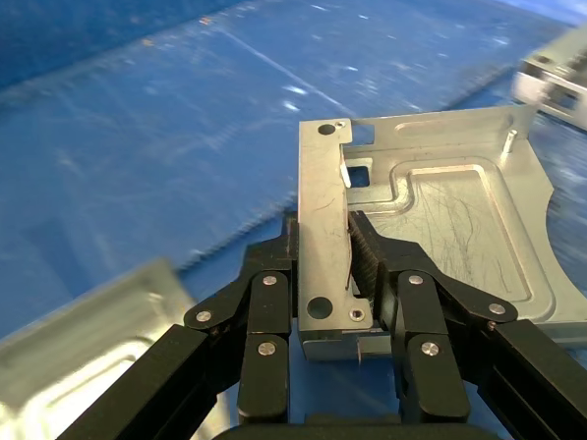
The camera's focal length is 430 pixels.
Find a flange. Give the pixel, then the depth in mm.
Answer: <322, 249>, 157 mm
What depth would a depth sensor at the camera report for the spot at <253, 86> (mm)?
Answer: 276 mm
